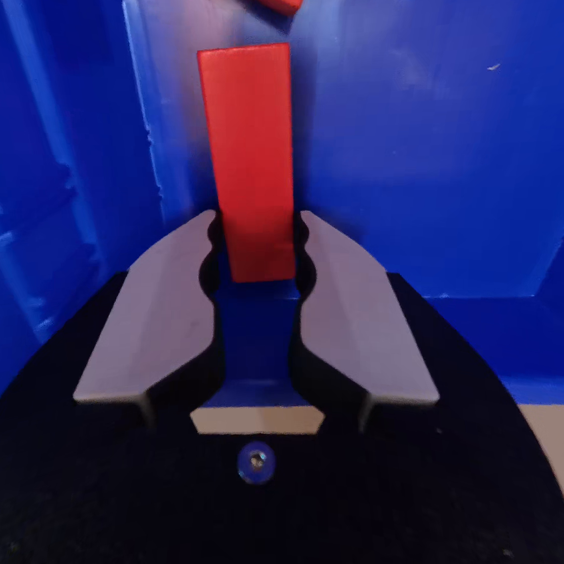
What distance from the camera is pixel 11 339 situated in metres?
0.067

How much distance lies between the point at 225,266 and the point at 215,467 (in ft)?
0.371

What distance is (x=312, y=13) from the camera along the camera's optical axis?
97 millimetres

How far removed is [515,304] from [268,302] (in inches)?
4.89

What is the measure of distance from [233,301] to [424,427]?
12.0 cm

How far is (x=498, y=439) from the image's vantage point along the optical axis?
2.45 inches

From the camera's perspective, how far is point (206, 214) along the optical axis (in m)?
0.116

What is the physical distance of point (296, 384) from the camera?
0.081 m

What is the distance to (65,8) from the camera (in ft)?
0.221

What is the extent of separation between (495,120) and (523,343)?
9.8 cm

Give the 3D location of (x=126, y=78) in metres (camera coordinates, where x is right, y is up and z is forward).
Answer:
(-0.054, 0.070, 0.098)

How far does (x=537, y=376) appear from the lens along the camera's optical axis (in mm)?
145

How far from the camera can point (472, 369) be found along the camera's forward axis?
0.073 meters

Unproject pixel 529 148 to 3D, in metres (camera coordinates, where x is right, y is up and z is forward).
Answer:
(0.098, 0.054, 0.131)

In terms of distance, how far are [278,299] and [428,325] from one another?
0.098 meters

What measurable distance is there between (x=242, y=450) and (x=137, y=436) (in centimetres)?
1.8

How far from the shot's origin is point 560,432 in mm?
267

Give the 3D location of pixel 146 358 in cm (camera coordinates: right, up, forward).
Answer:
(-2.9, -1.6, 6.9)
